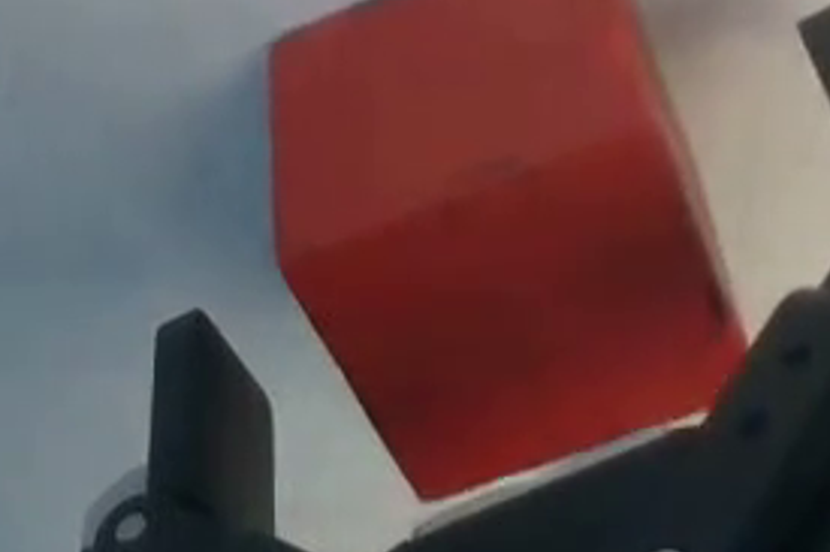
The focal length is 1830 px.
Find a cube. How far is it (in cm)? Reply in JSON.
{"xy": [502, 206], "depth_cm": 21.8}
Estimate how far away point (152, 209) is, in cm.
28.1
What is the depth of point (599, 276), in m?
0.224
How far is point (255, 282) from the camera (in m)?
0.291
